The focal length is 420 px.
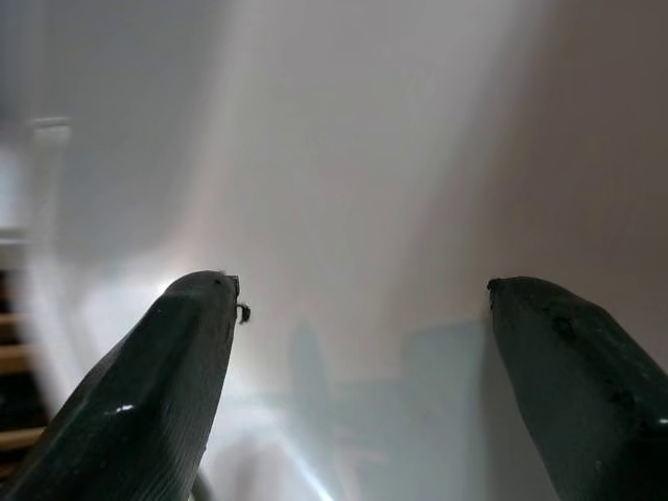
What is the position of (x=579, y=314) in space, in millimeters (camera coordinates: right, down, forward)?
(42, 12, 72)

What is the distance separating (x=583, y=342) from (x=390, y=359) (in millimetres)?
64

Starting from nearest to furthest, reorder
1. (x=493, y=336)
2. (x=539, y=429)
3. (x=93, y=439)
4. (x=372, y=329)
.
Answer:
(x=93, y=439)
(x=539, y=429)
(x=493, y=336)
(x=372, y=329)

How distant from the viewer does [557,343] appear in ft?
0.231

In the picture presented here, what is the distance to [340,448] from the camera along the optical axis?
13.2cm

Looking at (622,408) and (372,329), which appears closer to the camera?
(622,408)

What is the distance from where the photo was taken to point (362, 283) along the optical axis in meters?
0.128

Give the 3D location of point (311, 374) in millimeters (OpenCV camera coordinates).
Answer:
(-8, 43, 141)

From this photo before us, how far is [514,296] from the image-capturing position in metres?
0.088

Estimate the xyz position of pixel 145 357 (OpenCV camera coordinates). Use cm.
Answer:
(-2.8, 1.6, 6.2)

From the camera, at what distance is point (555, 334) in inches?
2.79

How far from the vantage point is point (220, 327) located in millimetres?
84

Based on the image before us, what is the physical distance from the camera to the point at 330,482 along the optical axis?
0.420 feet

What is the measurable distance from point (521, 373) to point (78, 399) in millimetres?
78

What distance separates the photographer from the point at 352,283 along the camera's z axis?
13.1cm

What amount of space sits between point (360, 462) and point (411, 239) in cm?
7.0

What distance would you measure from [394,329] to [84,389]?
82 mm

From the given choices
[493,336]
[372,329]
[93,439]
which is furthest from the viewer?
[372,329]

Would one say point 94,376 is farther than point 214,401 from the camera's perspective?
No

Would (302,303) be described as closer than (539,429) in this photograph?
No

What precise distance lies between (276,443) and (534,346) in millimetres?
95

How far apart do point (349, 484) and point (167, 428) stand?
8.6 cm

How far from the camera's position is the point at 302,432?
0.138 m
